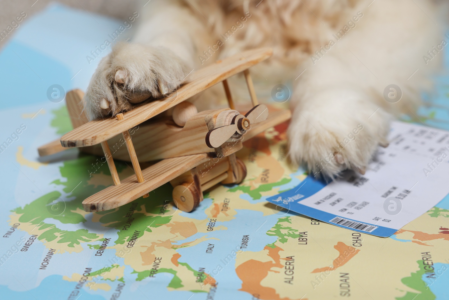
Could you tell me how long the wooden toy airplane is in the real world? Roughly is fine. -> 8 inches.
